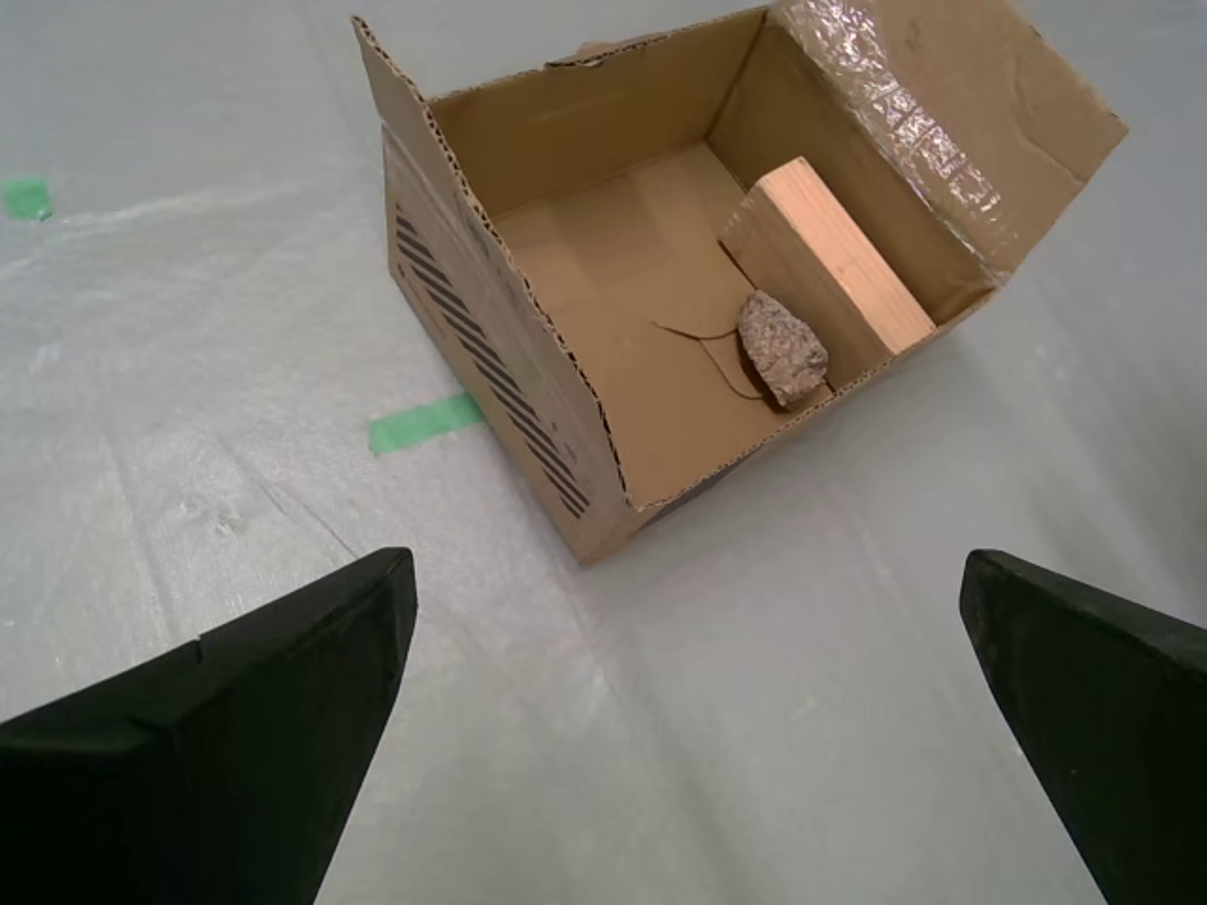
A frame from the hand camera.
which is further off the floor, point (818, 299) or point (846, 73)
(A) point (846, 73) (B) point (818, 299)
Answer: A
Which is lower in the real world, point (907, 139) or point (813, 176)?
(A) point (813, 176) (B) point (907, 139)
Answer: A
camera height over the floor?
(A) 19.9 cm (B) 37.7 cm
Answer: B
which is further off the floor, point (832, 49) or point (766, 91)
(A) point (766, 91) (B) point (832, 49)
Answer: B
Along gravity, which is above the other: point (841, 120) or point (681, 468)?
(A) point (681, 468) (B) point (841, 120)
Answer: B
